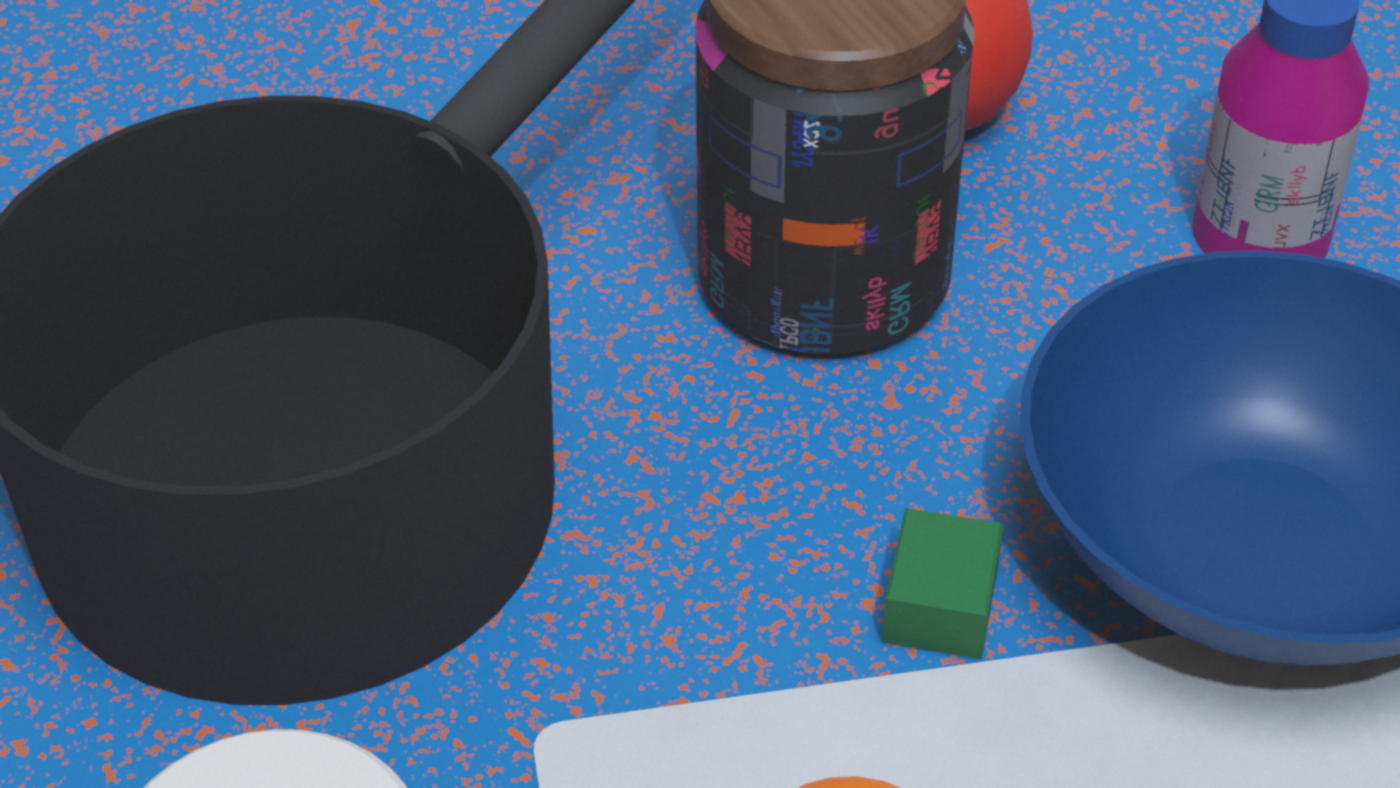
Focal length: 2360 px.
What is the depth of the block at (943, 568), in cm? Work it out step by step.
Actual span ≈ 4.2 cm
Edge pixels: (930, 650), (953, 515)
Span in pixels = √((953 − 930)² + (650 − 515)²) = 137 px
Distance from the camera = focal length × actual span / span in pixels = 2360 × 4.2 / 137 = 72.4 cm
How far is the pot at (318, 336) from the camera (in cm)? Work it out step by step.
Actual span ≈ 19.0 cm
Edge pixels: (318, 96), (318, 700)
Span in pixels = 700 − 96 = 604 px
Distance from the camera = focal length × actual span / span in pixels = 2360 × 19.0 / 604 = 74.2 cm
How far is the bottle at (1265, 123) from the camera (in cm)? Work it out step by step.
Actual span ≈ 4.7 cm
Edge pixels: (1213, 114), (1355, 140)
Span in pixels = √((1355 − 1213)² + (140 − 114)²) = 144 px
Distance from the camera = focal length × actual span / span in pixels = 2360 × 4.7 / 144 = 77.0 cm
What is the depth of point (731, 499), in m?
0.751
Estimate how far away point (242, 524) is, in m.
0.634
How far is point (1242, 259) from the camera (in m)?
0.752
